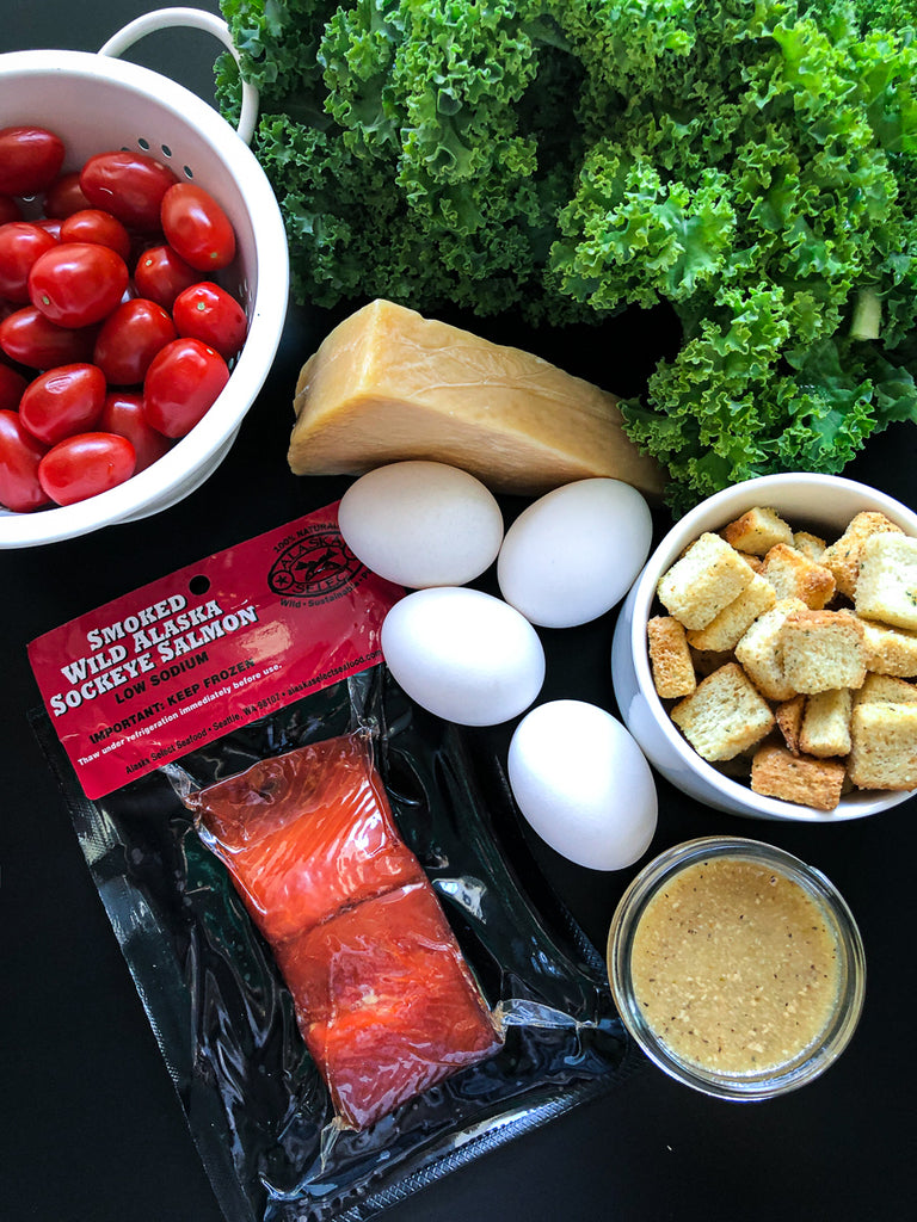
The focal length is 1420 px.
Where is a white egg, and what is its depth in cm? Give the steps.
Location: (583, 784)
Edges: (536, 708), (632, 863)
Apparent span = √((632 − 536)² + (863 − 708)²) = 182 px
Actual span ≈ 6.0 cm
Distance = focal length × actual span ÷ apparent span = 1420 × 6.0 ÷ 182 = 46.8 cm
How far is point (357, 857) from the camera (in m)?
0.493
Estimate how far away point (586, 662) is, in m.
0.506
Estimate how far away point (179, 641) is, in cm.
49.9
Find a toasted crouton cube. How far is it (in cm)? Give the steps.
Location: (724, 715)
Edges: (684, 735), (759, 693)
Apparent span = √((759 − 684)² + (735 − 693)²) = 86 px
Actual span ≈ 2.7 cm
Distance = focal length × actual span ÷ apparent span = 1420 × 2.7 ÷ 86 = 44.6 cm
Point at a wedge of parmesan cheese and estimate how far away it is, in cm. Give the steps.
Location: (454, 409)
Edges: (300, 376), (659, 468)
Apparent span = √((659 − 300)² + (468 − 376)²) = 371 px
Actual span ≈ 11.9 cm
Distance = focal length × actual span ÷ apparent span = 1420 × 11.9 ÷ 371 = 45.5 cm
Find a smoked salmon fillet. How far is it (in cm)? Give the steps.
Location: (350, 924)
Edges: (269, 759), (423, 1088)
Apparent span = √((423 − 269)² + (1088 − 759)²) = 363 px
Actual span ≈ 12.7 cm
Distance = focal length × actual span ÷ apparent span = 1420 × 12.7 ÷ 363 = 49.7 cm
